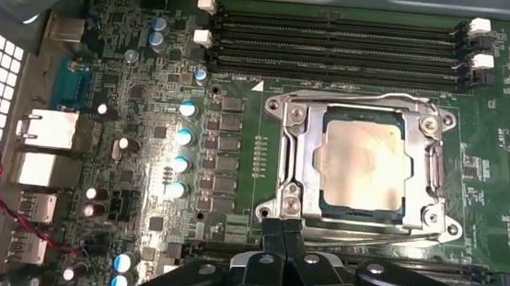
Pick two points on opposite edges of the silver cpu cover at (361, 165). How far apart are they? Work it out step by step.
Real size ≈ 7.3 cm
Endpoints: (358, 241), (364, 97)
Size in pixels = √((364 - 358)² + (241 - 97)²) = 144 px
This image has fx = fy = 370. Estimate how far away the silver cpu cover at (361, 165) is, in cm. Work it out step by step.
Distance from the camera = focal length × real size / size in pixels = 370 × 7.3 / 144 = 18.8 cm
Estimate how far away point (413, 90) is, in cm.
20.0
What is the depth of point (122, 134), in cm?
19.3
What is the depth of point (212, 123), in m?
0.194
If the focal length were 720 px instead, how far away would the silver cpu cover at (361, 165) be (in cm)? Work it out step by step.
Distance from the camera = focal length × real size / size in pixels = 720 × 7.3 / 144 = 36.5 cm
